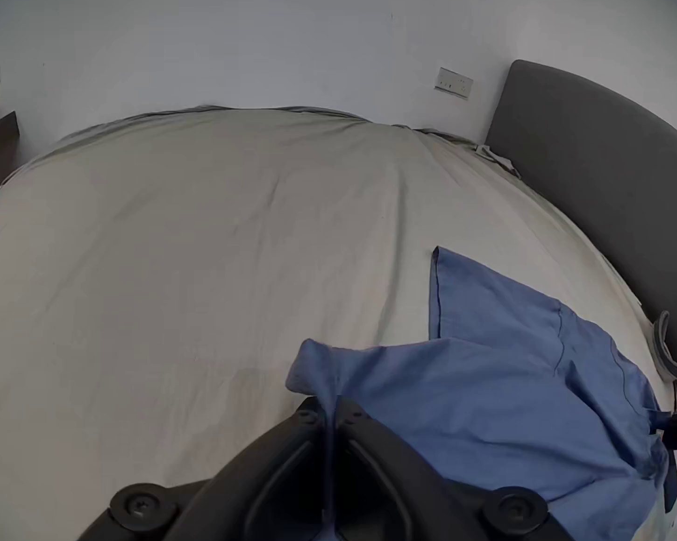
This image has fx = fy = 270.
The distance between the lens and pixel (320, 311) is 25.2 cm.
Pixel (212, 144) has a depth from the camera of 53.5 cm.
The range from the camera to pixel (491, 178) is 71.4 cm.
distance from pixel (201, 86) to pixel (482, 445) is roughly 119.7 cm
